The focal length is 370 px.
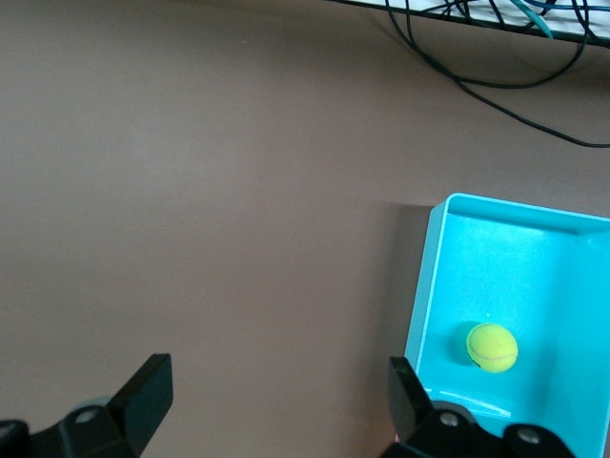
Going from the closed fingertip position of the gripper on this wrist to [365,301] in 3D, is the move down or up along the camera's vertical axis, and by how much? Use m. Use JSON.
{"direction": "down", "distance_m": 0.048}

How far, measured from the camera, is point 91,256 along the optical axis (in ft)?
1.885

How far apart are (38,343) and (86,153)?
31.1 cm

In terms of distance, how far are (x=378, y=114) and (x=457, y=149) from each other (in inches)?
5.09

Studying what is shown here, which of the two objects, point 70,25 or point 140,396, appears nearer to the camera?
point 140,396

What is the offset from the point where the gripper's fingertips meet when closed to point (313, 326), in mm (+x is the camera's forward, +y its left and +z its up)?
(396, -19, -86)

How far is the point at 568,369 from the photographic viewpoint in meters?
0.492

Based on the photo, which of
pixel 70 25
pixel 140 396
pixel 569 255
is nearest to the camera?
pixel 140 396

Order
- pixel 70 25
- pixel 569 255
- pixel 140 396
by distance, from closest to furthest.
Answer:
pixel 140 396 → pixel 569 255 → pixel 70 25

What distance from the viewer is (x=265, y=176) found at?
0.563 meters

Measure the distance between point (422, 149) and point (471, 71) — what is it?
139 millimetres

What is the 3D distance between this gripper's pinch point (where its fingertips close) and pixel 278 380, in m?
0.433

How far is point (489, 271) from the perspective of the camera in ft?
1.779

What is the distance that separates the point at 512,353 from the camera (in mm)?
483

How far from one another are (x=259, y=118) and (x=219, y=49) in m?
0.126

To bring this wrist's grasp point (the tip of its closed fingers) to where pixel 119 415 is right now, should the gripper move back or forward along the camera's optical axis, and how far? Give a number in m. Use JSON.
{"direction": "back", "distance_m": 0.051}

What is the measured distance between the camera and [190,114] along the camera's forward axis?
0.569 metres

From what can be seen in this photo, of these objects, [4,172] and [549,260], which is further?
[4,172]

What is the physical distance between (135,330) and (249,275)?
0.653 ft

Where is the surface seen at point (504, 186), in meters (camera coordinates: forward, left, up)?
(0.546, -0.294, 0.065)

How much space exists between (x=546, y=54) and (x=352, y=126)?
1.012ft

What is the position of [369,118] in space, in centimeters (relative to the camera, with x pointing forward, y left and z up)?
(55.7, -9.4, 16.9)

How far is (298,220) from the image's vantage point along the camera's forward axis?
56.1cm

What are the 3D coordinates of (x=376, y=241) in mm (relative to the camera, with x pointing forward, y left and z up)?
(555, -104, -17)

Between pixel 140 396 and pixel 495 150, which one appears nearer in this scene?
pixel 140 396

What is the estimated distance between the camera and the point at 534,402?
0.525 meters

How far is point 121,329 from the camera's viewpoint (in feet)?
1.877
